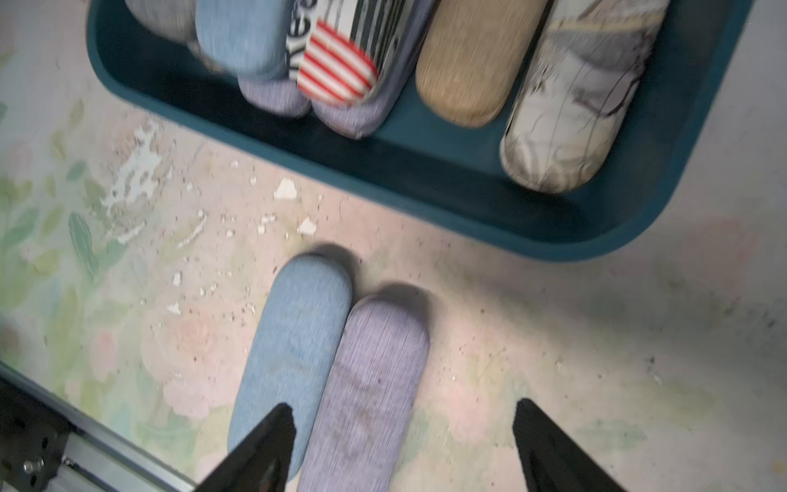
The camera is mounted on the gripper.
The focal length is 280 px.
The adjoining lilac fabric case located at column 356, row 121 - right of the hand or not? nope
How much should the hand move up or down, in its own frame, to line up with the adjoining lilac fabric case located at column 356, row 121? up: 7.7 cm
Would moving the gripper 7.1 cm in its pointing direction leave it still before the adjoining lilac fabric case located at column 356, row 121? yep
